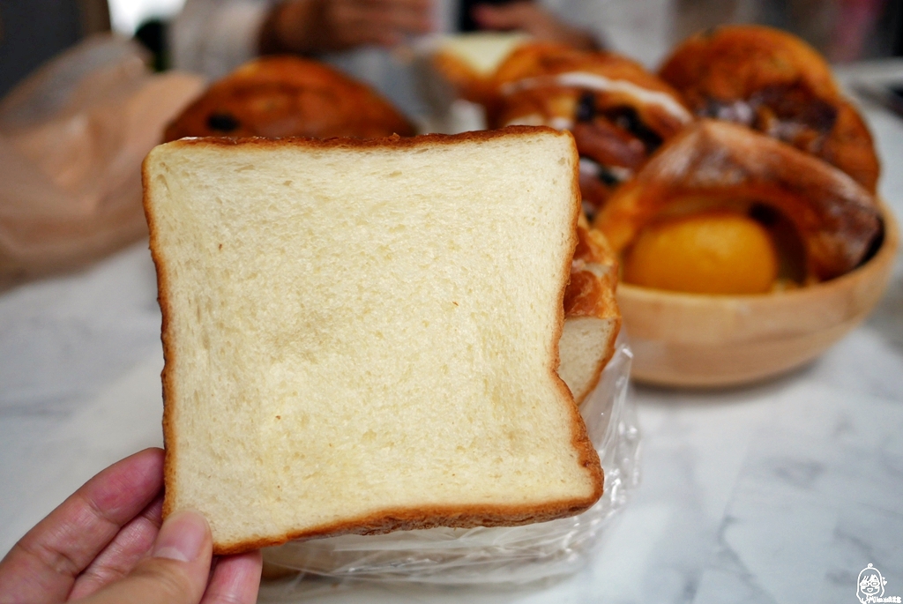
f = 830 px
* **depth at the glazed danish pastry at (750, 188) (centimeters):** 38
